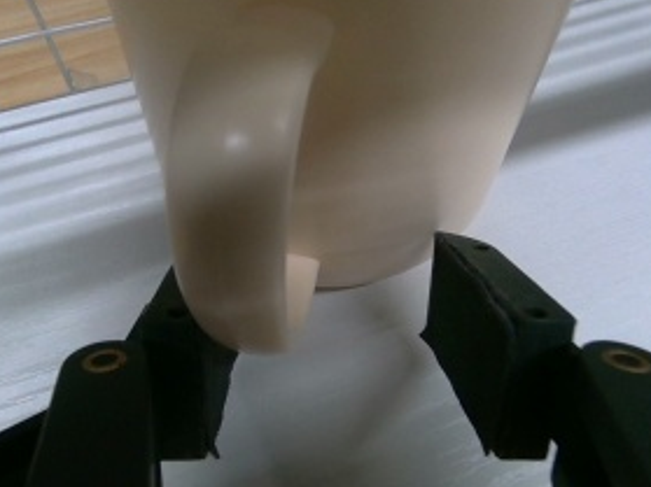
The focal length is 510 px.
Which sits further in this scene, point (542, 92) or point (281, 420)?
point (542, 92)

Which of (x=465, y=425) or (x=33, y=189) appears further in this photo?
(x=33, y=189)

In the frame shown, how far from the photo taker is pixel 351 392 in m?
0.113

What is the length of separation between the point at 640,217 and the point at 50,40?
0.174 meters

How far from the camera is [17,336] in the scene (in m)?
0.114

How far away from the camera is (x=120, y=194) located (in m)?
0.136

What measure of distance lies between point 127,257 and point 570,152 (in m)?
0.126

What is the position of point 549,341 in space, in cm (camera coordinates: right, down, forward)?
(3.0, 1.3, 7.2)

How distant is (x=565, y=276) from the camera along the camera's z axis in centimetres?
12.9

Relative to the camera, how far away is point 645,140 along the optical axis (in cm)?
15.3

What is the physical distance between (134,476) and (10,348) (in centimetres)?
8.8

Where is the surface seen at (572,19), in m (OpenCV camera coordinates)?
(0.084, -0.077, 0.180)

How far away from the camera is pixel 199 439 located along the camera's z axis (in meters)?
0.070

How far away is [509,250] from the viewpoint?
13.2 cm

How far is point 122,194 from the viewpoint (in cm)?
13.6

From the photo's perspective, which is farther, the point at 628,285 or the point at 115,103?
the point at 115,103

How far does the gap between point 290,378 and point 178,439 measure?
0.045m
